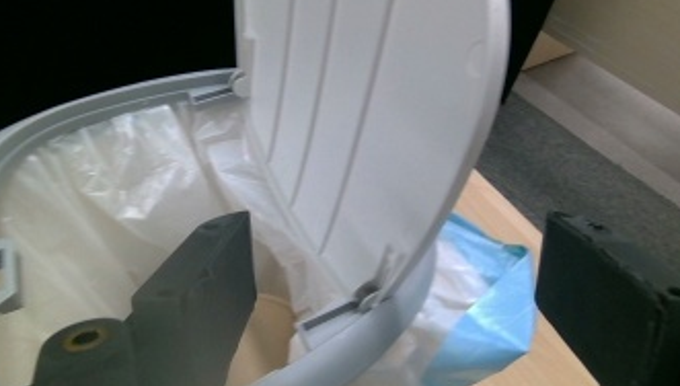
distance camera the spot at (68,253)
About 24.3 cm from the camera.
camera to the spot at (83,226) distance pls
About 24.4 cm from the camera.
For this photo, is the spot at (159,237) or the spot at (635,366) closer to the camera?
Looks like the spot at (635,366).
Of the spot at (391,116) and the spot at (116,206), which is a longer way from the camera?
I think the spot at (116,206).
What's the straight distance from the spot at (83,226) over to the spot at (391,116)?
Close to 19.3 cm.
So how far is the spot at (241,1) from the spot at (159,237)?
Just about 13.7 cm.
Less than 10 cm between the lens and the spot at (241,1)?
No
